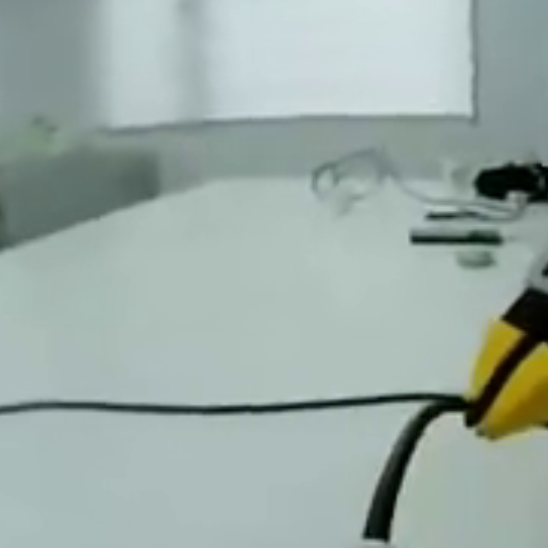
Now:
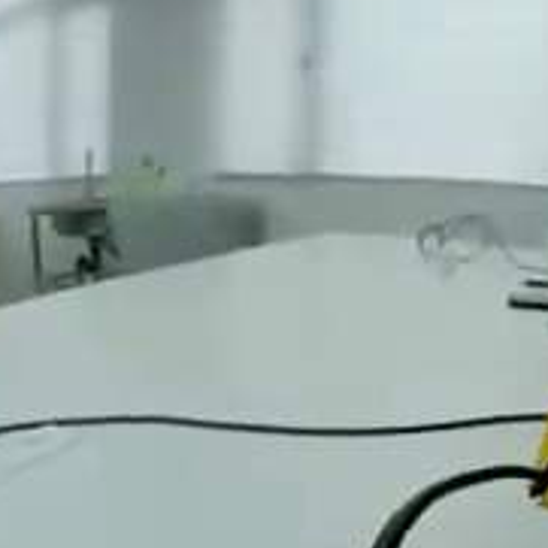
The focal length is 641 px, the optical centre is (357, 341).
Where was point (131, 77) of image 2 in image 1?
[12, 38]
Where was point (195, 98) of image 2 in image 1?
[78, 53]
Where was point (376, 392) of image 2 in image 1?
[280, 348]
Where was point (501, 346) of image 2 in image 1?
[405, 285]
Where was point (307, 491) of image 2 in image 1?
[215, 471]
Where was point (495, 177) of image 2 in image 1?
[388, 108]
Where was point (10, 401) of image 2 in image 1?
out of view
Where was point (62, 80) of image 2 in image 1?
out of view
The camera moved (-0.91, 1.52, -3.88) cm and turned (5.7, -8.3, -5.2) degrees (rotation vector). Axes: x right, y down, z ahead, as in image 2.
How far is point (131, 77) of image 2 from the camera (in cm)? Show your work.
Match in image 1: (12, 38)
Lens distortion: too large to triangulate
Depth ≈ 311.7 cm
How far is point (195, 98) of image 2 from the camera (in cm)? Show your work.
Match in image 1: (78, 53)
Lens distortion: too large to triangulate
Depth ≈ 297.9 cm
